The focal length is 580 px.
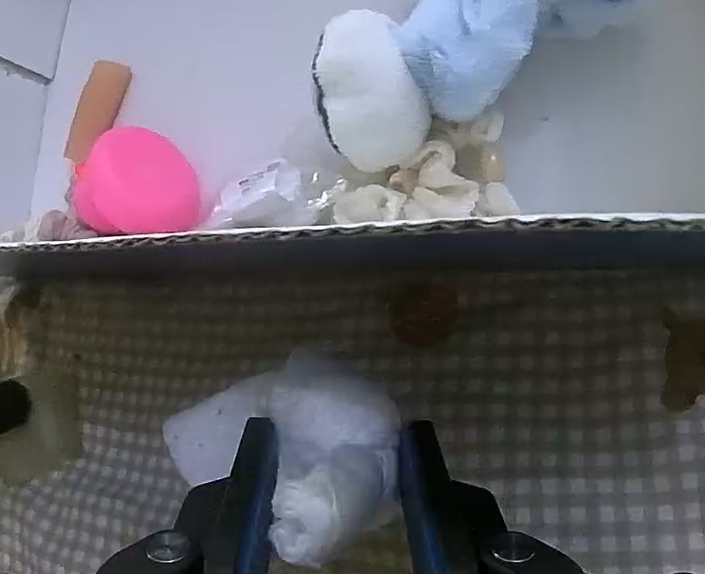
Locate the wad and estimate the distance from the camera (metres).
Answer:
(318, 441), 0.124 metres

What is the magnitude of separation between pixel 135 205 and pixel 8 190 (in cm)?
12.0

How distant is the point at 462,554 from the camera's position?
8.0 centimetres

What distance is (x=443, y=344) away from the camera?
17.4 centimetres

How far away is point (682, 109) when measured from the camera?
157mm

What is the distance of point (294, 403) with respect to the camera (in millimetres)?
130

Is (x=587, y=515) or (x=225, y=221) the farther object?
(x=225, y=221)

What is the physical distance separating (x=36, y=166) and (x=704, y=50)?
0.310m

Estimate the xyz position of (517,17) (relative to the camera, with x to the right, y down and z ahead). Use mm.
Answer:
(41, -66, 129)

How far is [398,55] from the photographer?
0.457 ft

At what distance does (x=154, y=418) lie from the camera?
20.0 centimetres

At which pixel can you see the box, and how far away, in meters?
[442,234], 0.070 meters

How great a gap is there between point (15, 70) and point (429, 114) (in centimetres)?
23.6

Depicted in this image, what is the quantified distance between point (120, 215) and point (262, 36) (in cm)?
9.4

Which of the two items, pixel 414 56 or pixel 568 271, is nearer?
pixel 414 56

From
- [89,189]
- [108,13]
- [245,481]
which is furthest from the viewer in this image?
[108,13]

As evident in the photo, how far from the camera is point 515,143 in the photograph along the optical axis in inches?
7.01

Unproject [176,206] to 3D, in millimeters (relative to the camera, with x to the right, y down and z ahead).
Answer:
(-64, -30, 206)

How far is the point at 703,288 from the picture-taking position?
0.146 m
